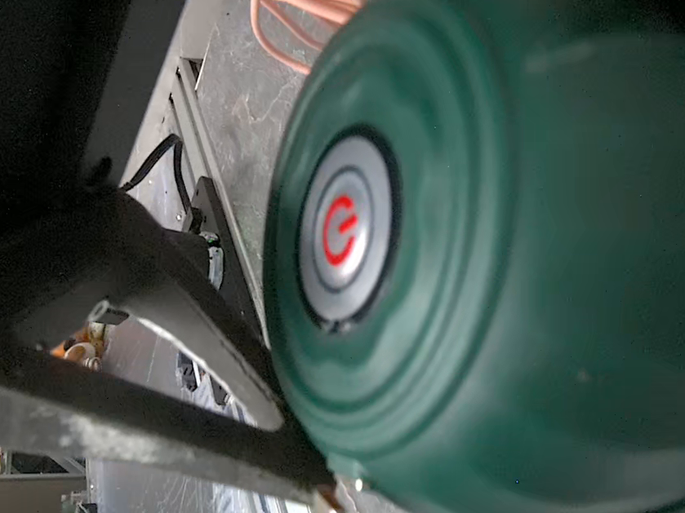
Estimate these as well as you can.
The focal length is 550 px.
[request] Work out how much farther the spot at column 144, row 412 lies from the camera than the spot at column 479, row 340 does.
[reply] About 1.1 in
[request] Work out how far the spot at column 336, row 144 is from the camera's viewpoint.
[reply] About 3.4 in
[request] Depth reading at the spot at column 89, row 452?
[reply] About 3.4 in
[request] Tell me the distance between the camera and the spot at column 449, row 384.
[reply] About 2.5 in
[request] From the camera, how far is the spot at column 452, row 313?
[reply] About 2.5 in
[request] The spot at column 46, row 415 is how far from the camera?
[reply] About 3.3 in
